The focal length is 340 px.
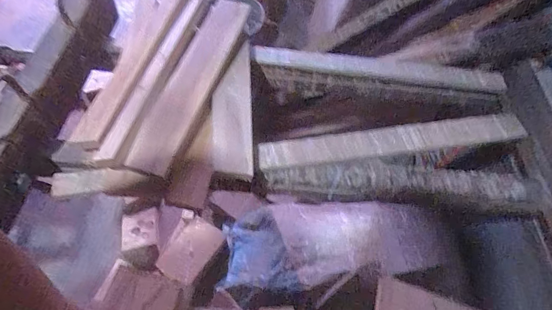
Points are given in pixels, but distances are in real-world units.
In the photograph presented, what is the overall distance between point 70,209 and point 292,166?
98.9 cm

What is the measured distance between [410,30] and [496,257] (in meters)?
0.771

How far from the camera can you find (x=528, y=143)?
761 millimetres

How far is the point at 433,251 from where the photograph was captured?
3.291 ft

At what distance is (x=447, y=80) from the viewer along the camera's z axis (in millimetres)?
896

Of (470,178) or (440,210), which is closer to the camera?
(470,178)

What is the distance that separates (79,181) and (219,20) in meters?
0.526

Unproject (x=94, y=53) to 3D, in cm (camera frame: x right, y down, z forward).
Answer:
(-48.7, -27.3, 91.4)

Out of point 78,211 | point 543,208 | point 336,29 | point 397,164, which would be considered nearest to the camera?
point 397,164

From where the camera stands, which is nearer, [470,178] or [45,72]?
[470,178]

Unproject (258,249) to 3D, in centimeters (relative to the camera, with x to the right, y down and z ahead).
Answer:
(-5.5, 29.4, 105.9)

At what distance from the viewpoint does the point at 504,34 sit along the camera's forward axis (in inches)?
32.16

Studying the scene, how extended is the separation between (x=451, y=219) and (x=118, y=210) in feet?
3.647

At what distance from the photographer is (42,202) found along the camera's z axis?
1.249 m

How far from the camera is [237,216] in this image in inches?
48.91

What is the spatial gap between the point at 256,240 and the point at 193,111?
52.9 cm

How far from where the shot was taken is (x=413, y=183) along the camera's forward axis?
2.305 feet

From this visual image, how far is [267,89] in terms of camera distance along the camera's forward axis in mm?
1025

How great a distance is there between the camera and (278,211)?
115.6cm

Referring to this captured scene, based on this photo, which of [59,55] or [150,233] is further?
[150,233]

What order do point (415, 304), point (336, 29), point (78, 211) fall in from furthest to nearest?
point (336, 29) > point (78, 211) > point (415, 304)

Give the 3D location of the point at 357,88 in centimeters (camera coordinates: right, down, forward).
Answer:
(22.5, -18.6, 94.4)

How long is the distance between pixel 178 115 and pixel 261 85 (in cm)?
35.2
